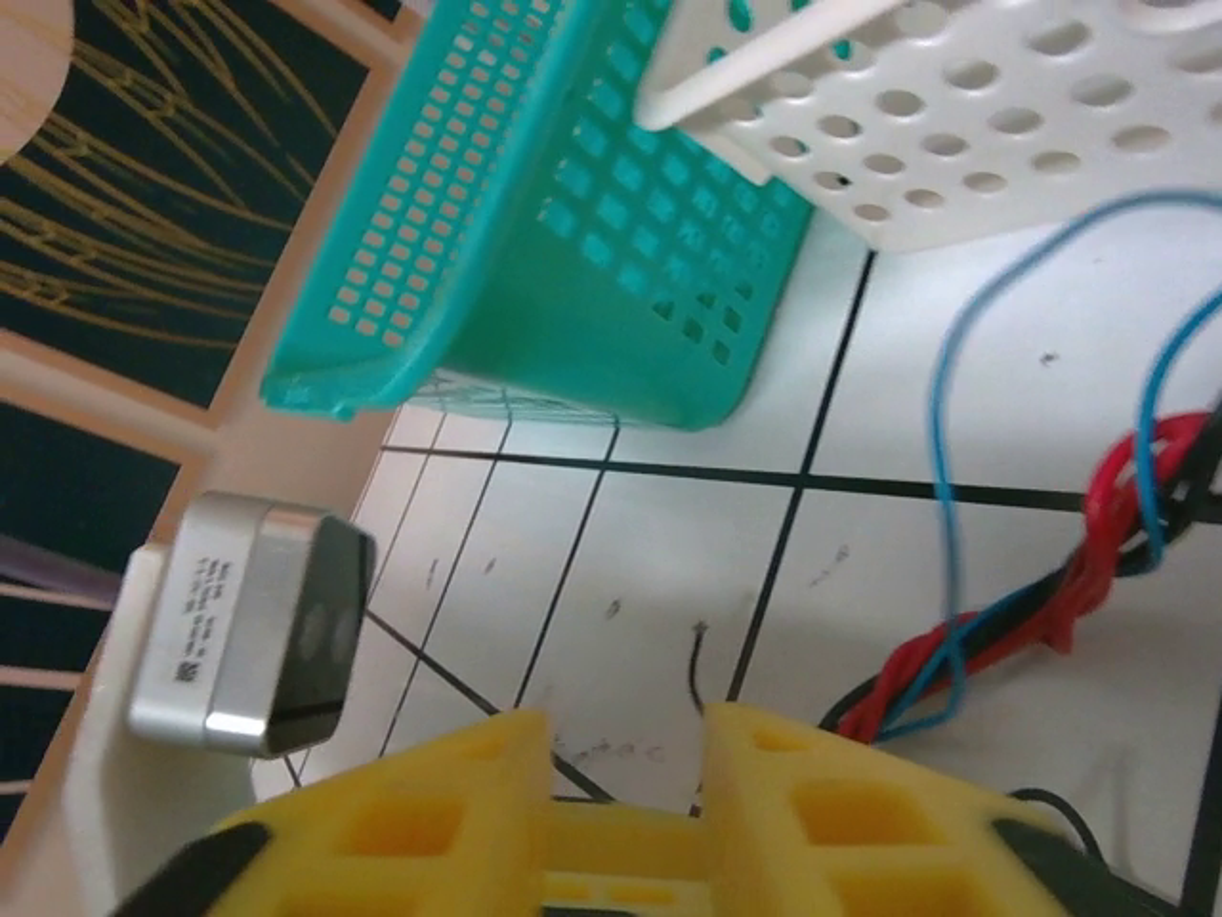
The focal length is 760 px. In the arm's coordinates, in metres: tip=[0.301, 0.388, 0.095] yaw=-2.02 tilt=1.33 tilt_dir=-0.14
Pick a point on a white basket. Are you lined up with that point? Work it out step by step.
White basket: at (974, 119)
Spot straight below the gripper: (986, 849)
Gap right in the image ≈ 0.064 m
Gap up in the image ≈ 0.106 m
Image right, in the arm's axes = (cos(yaw), sin(yaw)) = (cos(-2.02), sin(-2.02)) = (-0.434, -0.901)
Image up, in the arm's axes = (-sin(yaw), cos(yaw)) = (0.901, -0.434)
Move = gap right × image right + gap up × image up = 0.064 × (-0.434, -0.901) + 0.106 × (0.901, -0.434) = (0.068, -0.104) m
Target = tip + move = (0.301, 0.388) + (0.068, -0.104) = (0.369, 0.284) m
Distance to move = √(0.068² + (-0.104)²) = 0.124 m
Lined up (within 0.02 m)? 0.124 ≥ 0.02, so no
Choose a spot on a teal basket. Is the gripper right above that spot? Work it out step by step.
Teal basket: at (531, 256)
Spot straight below the gripper: (986, 849)
Gap right in the image ≈ -0.013 m
Gap up in the image ≈ 0.108 m
Image right, in the arm's axes = (cos(yaw), sin(yaw)) = (cos(-2.02), sin(-2.02)) = (-0.434, -0.901)
Image up, in the arm's axes = (-sin(yaw), cos(yaw)) = (0.901, -0.434)
Move = gap right × image right + gap up × image up = -0.013 × (-0.434, -0.901) + 0.108 × (0.901, -0.434) = (0.103, -0.035) m
Target = tip + move = (0.301, 0.388) + (0.103, -0.035) = (0.404, 0.353) m
Distance to move = √(0.103² + (-0.035)²) = 0.109 m
Lined up (within 0.02 m)? 0.109 ≥ 0.02, so no
